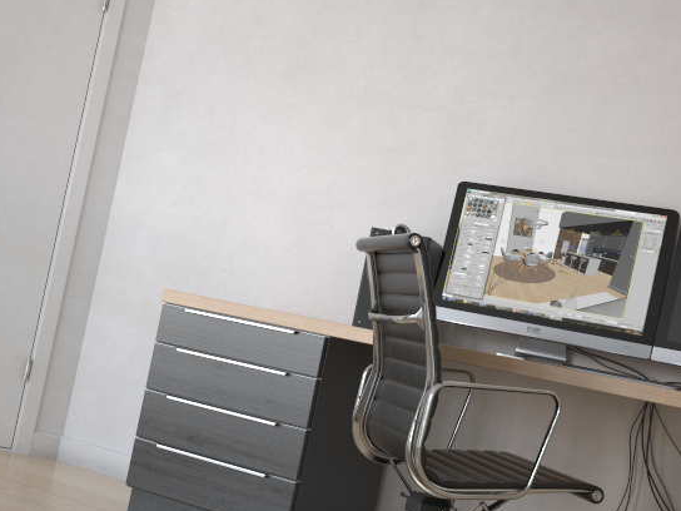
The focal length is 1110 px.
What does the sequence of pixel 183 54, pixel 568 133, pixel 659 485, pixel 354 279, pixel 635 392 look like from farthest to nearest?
pixel 183 54 → pixel 354 279 → pixel 568 133 → pixel 659 485 → pixel 635 392

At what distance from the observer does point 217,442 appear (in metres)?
3.39

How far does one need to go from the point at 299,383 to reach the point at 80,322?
1.53m

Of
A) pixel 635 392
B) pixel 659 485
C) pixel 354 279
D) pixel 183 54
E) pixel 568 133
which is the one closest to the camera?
pixel 635 392

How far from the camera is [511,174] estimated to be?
370 centimetres

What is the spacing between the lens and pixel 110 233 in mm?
4515

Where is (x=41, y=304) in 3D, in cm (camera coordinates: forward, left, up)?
(450, 119, -20)

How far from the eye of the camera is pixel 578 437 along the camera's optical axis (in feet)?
11.3

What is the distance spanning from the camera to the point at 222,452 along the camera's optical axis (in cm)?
338

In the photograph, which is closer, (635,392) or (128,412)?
(635,392)

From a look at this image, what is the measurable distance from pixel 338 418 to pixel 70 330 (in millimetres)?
1547

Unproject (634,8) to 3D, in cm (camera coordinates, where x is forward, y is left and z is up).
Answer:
(358, -95, 80)

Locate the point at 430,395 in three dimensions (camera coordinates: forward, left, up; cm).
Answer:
(257, -21, -33)

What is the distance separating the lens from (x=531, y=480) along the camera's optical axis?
264cm

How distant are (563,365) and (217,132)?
6.08 ft

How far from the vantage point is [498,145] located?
3741 millimetres

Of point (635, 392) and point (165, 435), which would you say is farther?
point (165, 435)

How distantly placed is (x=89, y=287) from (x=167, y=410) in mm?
1161

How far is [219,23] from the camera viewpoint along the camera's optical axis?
441cm

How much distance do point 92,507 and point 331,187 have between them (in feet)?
4.54

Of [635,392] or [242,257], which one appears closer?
[635,392]

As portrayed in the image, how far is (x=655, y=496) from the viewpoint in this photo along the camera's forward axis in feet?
10.7

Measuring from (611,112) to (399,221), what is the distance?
81cm
